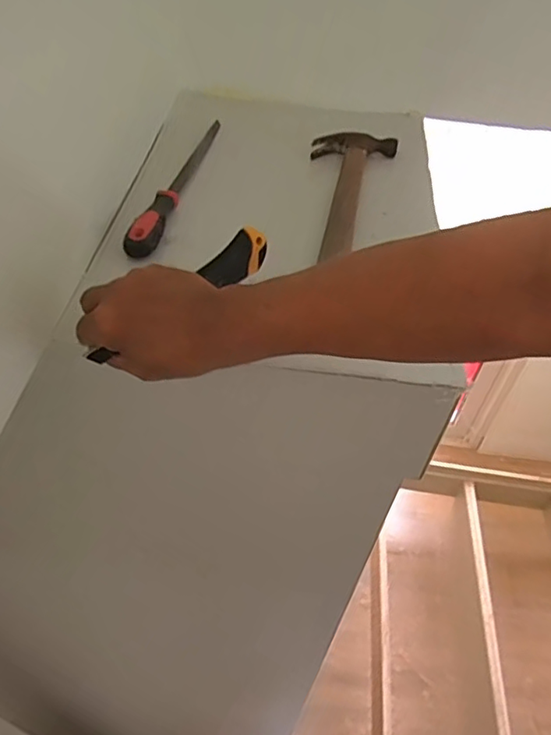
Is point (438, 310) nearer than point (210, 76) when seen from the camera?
Yes

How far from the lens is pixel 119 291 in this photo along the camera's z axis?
406mm

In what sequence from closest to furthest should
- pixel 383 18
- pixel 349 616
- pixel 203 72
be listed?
pixel 383 18 → pixel 203 72 → pixel 349 616

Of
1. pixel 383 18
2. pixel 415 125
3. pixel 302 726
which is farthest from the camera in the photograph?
pixel 302 726

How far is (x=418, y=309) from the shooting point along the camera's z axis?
1.130ft

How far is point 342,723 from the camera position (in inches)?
81.74

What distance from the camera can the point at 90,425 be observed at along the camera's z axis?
111.8 cm

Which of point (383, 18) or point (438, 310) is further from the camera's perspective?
point (383, 18)

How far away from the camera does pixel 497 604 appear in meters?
2.402

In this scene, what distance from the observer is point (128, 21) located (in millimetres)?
851

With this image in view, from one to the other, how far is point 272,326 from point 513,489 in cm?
231.9

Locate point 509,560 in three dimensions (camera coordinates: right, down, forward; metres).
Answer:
(1.035, 0.855, 2.544)

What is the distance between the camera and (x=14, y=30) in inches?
35.09

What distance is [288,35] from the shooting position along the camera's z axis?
0.796 meters

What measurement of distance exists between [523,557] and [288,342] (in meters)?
2.572

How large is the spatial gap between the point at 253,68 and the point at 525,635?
2.394 m

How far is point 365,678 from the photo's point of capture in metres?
2.190

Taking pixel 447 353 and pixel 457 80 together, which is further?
pixel 457 80

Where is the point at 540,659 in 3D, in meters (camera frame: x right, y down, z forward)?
(1.055, 1.164, 2.289)

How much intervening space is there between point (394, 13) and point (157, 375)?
56.4 cm

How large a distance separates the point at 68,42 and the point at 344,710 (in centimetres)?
223.0

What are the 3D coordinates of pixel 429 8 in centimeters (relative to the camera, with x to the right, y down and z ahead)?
(18.3, -42.8, 68.6)

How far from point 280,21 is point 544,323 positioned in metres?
0.662
